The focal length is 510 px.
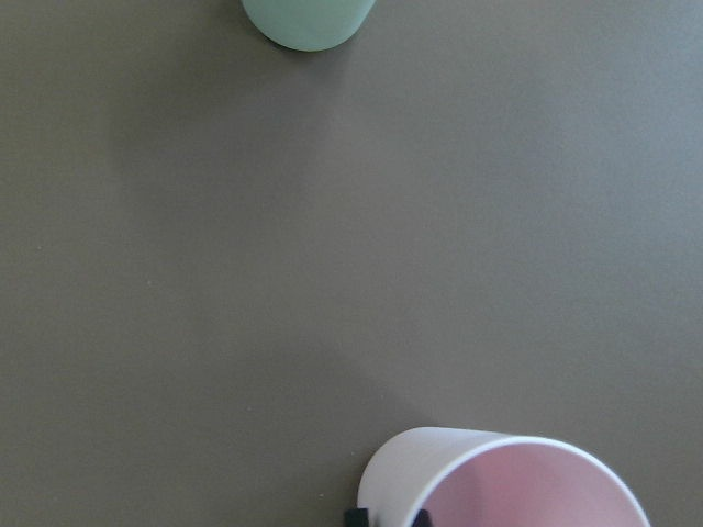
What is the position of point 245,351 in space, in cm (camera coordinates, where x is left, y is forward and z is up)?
(4.3, 20.6, -3.4)

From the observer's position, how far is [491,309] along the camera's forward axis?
8.95 inches

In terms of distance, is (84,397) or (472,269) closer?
(84,397)

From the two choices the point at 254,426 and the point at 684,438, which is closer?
the point at 254,426

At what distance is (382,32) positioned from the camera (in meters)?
0.237

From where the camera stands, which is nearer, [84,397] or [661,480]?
[84,397]

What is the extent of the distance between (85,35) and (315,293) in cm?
14.5

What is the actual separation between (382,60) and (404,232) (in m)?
0.081

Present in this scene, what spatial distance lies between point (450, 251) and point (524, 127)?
7.2 centimetres

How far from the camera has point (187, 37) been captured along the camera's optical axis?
0.723 feet

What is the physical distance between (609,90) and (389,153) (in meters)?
0.121

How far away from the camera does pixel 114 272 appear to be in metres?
0.202

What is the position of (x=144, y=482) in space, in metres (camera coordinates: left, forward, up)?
(0.078, 0.193, -0.082)

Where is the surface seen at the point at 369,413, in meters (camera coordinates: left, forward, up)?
(-0.007, 0.211, -0.061)

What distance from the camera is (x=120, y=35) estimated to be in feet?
0.706

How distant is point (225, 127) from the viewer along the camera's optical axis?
21.8 cm

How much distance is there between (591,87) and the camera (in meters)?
0.253

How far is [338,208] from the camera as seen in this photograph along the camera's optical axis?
222 mm

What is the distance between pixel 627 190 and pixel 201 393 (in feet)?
0.714

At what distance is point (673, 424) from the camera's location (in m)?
0.235

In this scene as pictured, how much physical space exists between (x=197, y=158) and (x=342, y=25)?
0.266 ft
